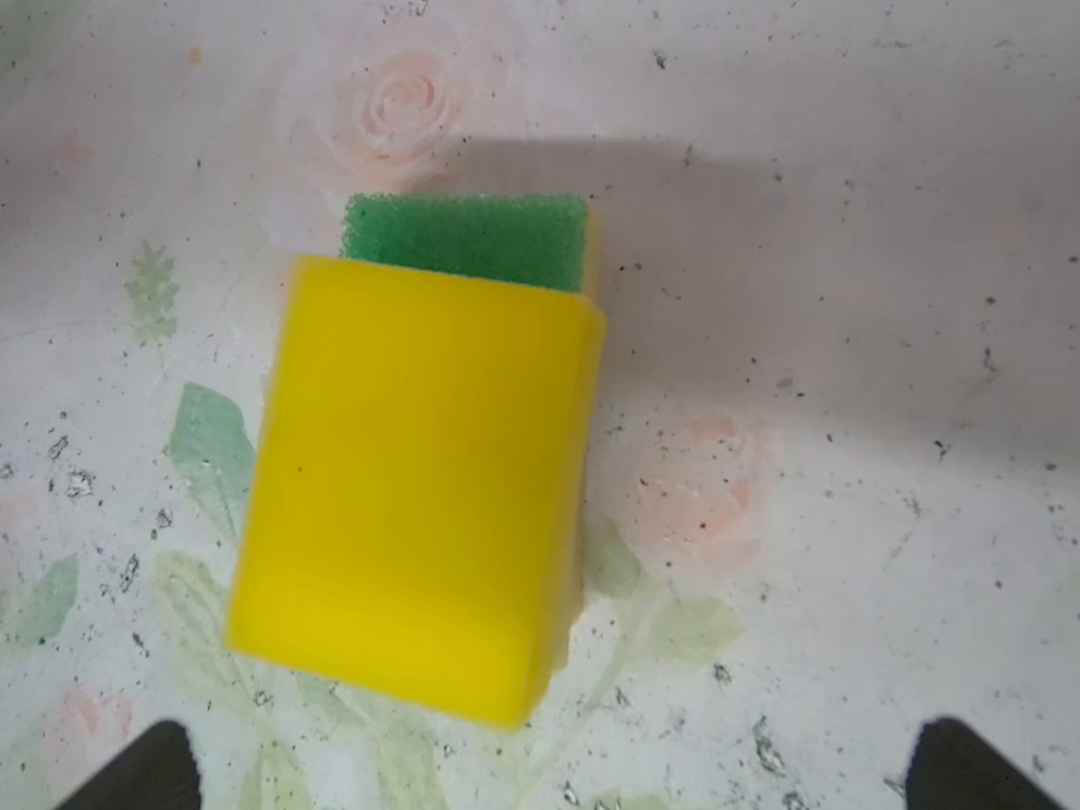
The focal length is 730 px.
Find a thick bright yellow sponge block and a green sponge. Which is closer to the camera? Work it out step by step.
Thick bright yellow sponge block: at (410, 553), depth ≈ 15.7 cm
Green sponge: at (519, 240), depth ≈ 19.0 cm
Depths: 15.7 < 19.0
Closer: thick bright yellow sponge block
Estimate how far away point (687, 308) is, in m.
0.220
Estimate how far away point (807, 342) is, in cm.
21.1
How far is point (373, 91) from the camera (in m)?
0.252
